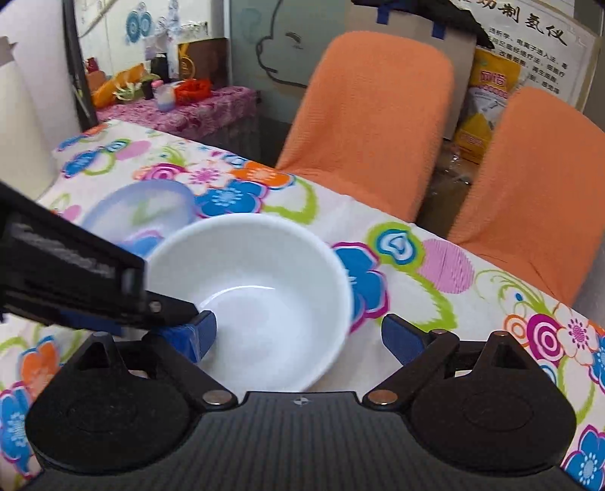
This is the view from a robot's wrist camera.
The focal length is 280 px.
(1) If I drew a straight line from the spot at pixel (217, 229) to the spot at pixel (422, 116), how long would it be? [centimeters] Round it.
Solution: approx 52 centimetres
(2) How far from the spot at pixel (108, 344) is the spot at pixel (307, 163)? [centimeters] Round it.
Solution: ~70 centimetres
(3) What depth does the camera see the spot at pixel (217, 229) at? [centimeters] Round it.
Solution: 17 centimetres or so.
